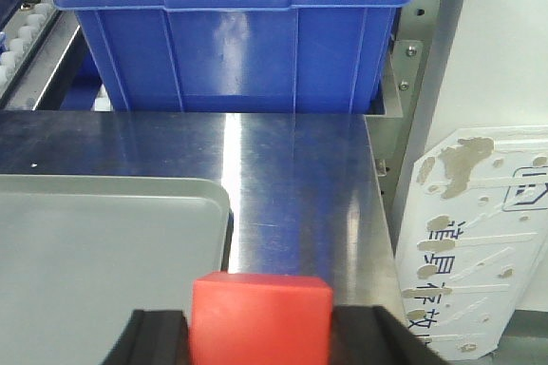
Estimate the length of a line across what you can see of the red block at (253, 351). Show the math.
Actual span ≈ 3.2 cm
Opposite edges: (189, 347), (329, 356)
Apparent span = √((329 − 189)² + (356 − 347)²) = 140 px
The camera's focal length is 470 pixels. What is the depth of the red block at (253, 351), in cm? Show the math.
Depth = focal length × actual span / apparent span = 470 × 3.2 / 140 = 10.7 cm
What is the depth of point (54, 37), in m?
0.71
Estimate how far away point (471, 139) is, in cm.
80.0
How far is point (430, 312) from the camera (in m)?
1.09
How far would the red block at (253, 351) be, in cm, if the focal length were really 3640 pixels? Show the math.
Depth = focal length × actual span / apparent span = 3640 × 3.2 / 140 = 83.2 cm
